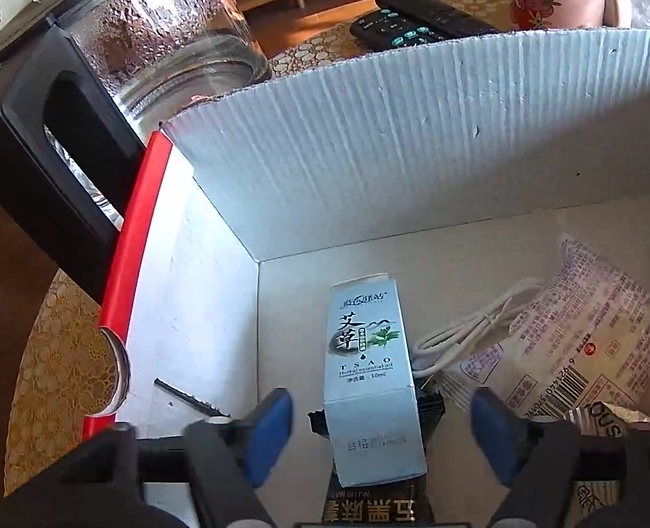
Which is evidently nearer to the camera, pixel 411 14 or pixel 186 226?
pixel 186 226

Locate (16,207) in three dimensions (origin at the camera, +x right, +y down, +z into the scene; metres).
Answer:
(-0.111, -0.021, 0.133)

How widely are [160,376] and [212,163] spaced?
96 mm

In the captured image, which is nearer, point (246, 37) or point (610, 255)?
point (610, 255)

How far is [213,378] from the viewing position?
19.0 cm

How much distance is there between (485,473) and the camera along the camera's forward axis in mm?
167

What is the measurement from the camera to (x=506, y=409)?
106 mm

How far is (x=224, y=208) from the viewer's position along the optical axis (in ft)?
0.73

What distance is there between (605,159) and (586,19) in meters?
0.16

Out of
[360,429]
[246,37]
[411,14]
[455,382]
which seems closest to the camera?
[360,429]

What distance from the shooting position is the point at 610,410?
119mm

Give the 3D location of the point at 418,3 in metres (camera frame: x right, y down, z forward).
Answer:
(0.075, -0.231, 0.348)

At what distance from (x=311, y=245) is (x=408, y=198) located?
0.06 metres

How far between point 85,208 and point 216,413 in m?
0.10

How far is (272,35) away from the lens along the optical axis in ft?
4.65

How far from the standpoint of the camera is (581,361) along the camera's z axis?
0.14 m

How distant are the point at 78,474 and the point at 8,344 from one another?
1.43m

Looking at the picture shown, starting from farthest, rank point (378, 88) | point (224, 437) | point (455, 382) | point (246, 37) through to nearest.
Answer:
point (246, 37)
point (455, 382)
point (378, 88)
point (224, 437)

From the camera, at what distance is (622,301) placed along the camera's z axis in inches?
5.76

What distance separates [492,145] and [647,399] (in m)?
0.13

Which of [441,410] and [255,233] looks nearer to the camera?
[441,410]

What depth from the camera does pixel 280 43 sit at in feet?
4.51

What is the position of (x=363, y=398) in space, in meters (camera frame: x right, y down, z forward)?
(0.012, 0.044, 0.144)
